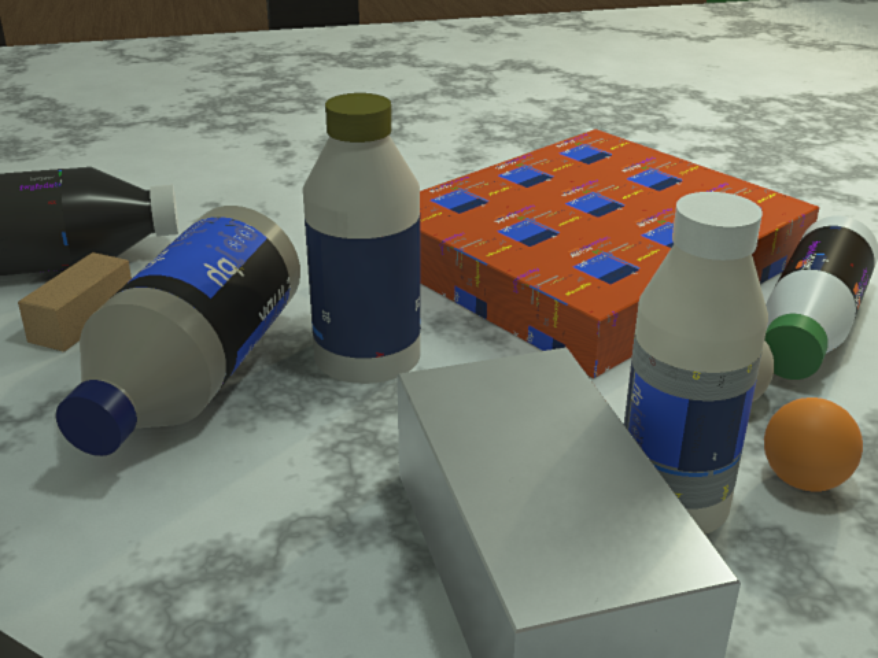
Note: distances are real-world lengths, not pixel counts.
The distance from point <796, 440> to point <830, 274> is 0.134 m.
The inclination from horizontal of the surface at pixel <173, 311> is 29°.
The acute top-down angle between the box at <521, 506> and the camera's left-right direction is 74°.
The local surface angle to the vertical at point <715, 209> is 90°.
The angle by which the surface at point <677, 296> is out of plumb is 22°.
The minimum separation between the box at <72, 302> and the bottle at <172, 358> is 0.036 m.
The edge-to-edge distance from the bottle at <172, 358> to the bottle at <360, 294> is 0.016 m.
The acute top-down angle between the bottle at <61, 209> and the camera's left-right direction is 13°.
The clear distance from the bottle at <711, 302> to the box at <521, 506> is 0.009 m.
